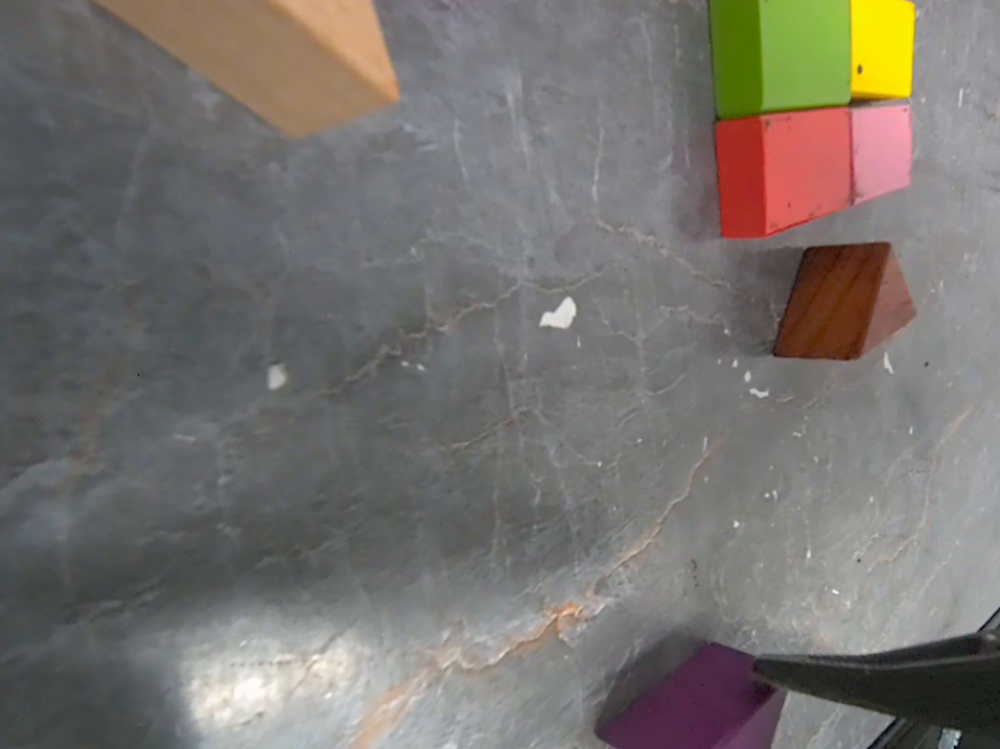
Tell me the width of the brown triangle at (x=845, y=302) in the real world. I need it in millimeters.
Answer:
43 millimeters
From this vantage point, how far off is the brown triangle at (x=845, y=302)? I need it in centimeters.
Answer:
22.7 centimeters
